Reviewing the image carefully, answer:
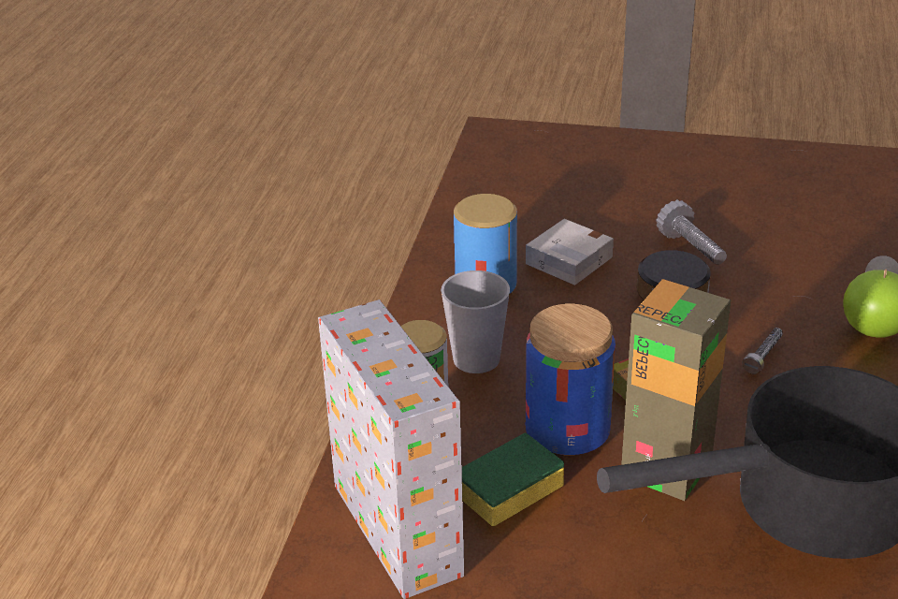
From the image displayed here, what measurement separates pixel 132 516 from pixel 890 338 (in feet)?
4.475

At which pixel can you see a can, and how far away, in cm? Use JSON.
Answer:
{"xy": [486, 236], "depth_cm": 150.5}

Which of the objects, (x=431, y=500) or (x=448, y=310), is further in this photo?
(x=448, y=310)

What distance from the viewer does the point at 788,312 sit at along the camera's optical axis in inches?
60.21

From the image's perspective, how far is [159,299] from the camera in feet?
9.283

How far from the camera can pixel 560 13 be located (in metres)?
4.066

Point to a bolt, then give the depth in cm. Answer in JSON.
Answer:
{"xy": [757, 357], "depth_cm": 142.3}

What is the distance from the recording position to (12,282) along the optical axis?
9.516ft

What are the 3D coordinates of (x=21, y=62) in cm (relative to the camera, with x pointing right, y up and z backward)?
(-126.3, 70.0, -386.5)

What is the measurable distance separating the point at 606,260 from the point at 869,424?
428mm

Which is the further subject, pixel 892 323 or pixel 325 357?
pixel 892 323

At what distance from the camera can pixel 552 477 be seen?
1.276m

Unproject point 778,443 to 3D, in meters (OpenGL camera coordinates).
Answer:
(0.336, -0.146, -1.332)

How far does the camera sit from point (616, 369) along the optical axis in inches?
55.28

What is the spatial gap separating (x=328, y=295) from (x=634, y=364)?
1667 mm

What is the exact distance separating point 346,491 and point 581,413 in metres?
0.243

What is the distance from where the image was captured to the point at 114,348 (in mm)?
2688

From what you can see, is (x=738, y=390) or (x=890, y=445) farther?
(x=738, y=390)

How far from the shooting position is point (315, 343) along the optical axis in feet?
8.808
